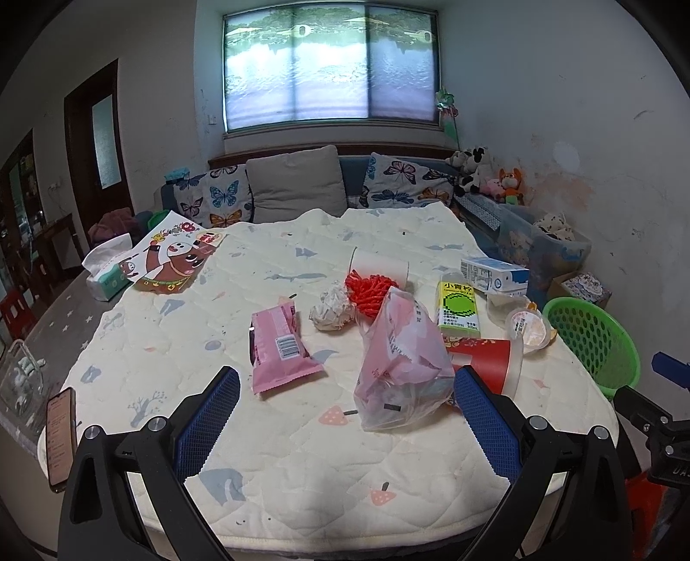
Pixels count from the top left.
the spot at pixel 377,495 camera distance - 0.17 m
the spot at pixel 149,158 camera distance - 1.48 m
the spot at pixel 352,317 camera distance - 0.34 m
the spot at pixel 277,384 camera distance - 0.25 m
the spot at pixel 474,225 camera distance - 1.47 m
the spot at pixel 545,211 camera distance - 1.05 m
